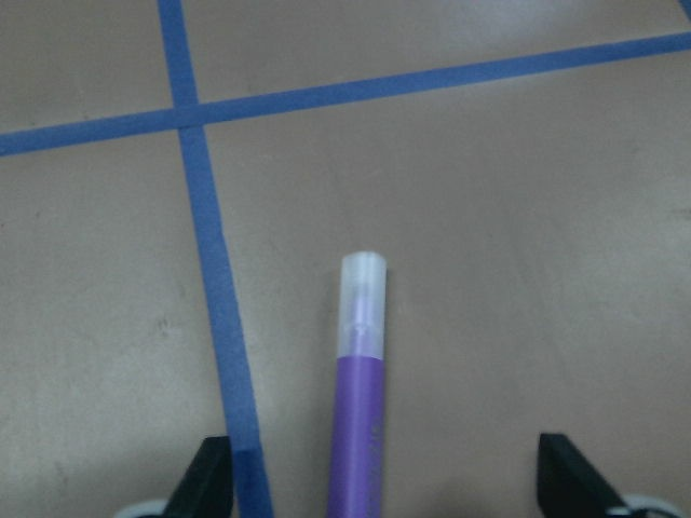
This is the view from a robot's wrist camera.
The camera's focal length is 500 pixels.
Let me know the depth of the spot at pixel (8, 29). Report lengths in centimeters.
About 20.6 centimeters
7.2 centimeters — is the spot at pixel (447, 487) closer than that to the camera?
No
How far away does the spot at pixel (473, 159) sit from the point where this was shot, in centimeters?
About 20.1 centimeters
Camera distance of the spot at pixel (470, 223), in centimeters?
About 19.1 centimeters
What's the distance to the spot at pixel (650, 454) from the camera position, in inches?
About 6.5 inches
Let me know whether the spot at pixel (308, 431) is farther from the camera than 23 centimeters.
No
